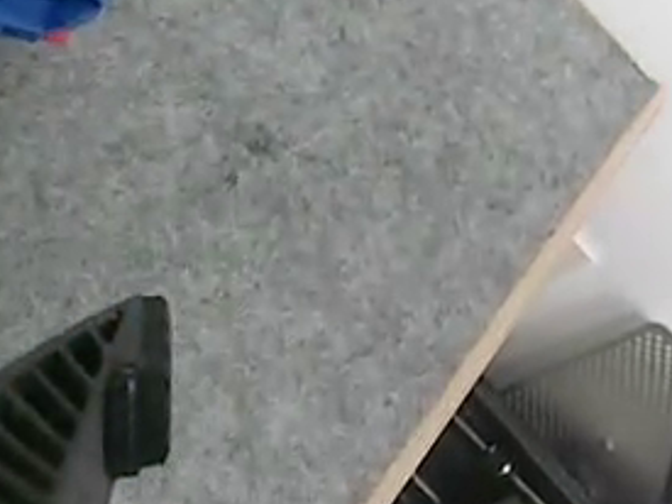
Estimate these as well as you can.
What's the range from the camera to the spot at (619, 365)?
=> 101.9 centimetres from the camera.
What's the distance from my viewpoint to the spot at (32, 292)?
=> 30.7 centimetres.
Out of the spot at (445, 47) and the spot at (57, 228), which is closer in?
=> Looks like the spot at (57, 228).
